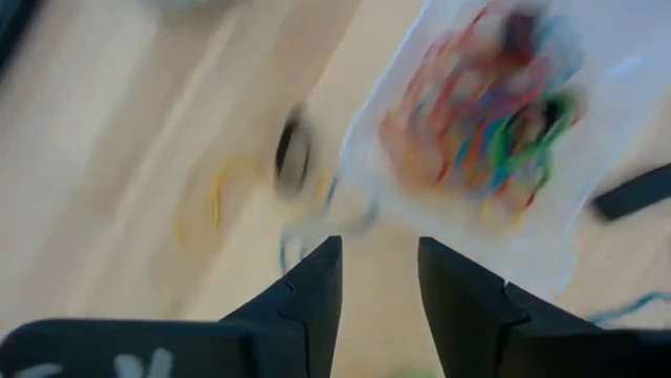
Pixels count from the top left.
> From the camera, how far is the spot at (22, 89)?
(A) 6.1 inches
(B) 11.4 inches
(B) 11.4 inches
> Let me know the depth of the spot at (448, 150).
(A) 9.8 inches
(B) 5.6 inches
(A) 9.8 inches
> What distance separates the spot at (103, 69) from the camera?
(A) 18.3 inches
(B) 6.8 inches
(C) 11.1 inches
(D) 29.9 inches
(C) 11.1 inches
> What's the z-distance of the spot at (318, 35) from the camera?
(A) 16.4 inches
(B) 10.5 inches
(B) 10.5 inches
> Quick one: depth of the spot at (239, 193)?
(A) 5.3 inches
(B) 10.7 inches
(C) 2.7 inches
(B) 10.7 inches
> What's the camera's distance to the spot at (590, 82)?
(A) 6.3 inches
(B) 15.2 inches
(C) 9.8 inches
(C) 9.8 inches
